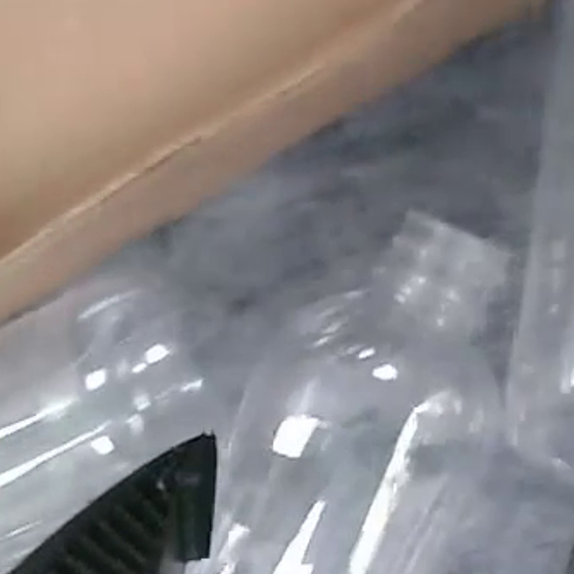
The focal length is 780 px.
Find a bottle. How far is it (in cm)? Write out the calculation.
Pixel: (365, 428)
Endpoints: (227, 452), (438, 545)
Size in pixels = sqrt((438 - 227)**2 + (545 - 452)**2) = 231 px
Actual size ~ 4.8 cm
Distance = focal length * actual size / size in pixels = 780 * 4.8 / 231 = 16.2 cm
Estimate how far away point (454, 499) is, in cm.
15.7
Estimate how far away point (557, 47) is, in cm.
13.4
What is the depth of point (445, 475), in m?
0.157
